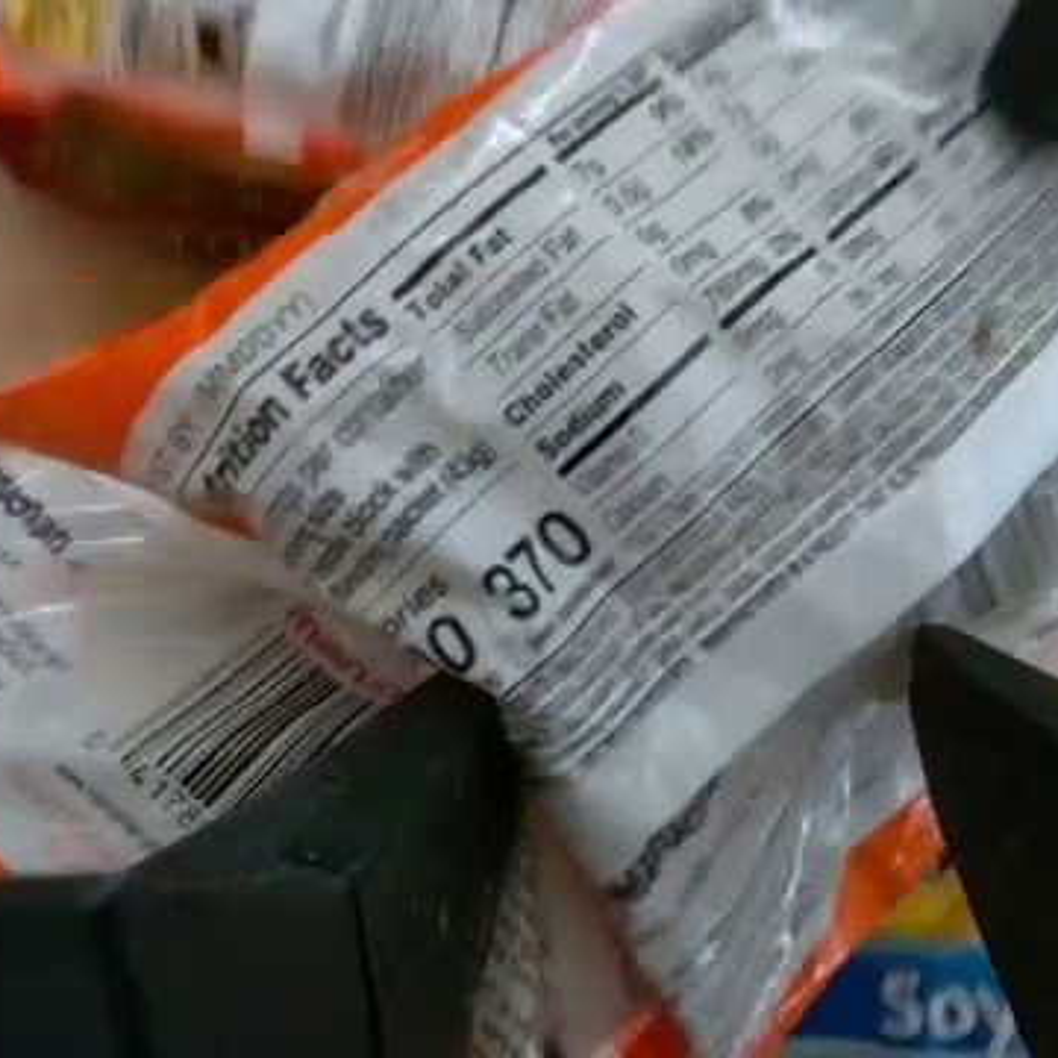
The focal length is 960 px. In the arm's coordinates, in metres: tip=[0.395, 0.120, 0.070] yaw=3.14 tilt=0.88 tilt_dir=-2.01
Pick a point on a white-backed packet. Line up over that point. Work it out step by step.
White-backed packet: pixel (674, 415)
Spot straight below the gripper: (701, 688)
Gap right in the picture: about -0.015 m
Gap up in the picture: about 0.021 m
Picture right, in the arm's axes = (cos(yaw), sin(yaw)) = (cos(3.14), sin(3.14)) = (-1.000, 0.002)
Picture up, in the arm's axes = (-sin(yaw), cos(yaw)) = (-0.002, -1.000)
Move = gap right * picture right + gap up * picture up = -0.015 * (-1.000, 0.002) + 0.021 * (-0.002, -1.000) = (0.015, -0.021) m
New position = tip + move = (0.395, 0.120) + (0.015, -0.021) = (0.410, 0.099) m
Distance to move = sqrt(0.015^2 + (-0.021)^2) = 0.026 m
Lined up to begin with (within 0.02 m)? 0.026 >= 0.02, so no
